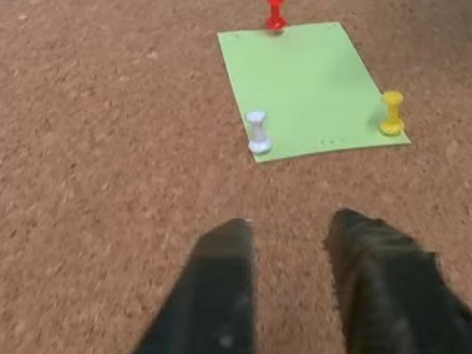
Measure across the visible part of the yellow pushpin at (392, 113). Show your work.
Real size: about 1.5 cm
Edges: (392, 90), (392, 136)
Apparent size = 136 - 90 = 46 px
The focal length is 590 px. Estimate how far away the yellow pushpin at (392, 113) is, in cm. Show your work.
Distance = focal length * real size / apparent size = 590 * 1.5 / 46 = 19.2 cm
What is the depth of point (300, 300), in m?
0.147
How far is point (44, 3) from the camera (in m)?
0.236
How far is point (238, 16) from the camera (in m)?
0.234
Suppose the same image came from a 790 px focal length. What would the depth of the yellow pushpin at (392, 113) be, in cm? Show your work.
Distance = focal length * real size / apparent size = 790 * 1.5 / 46 = 25.8 cm
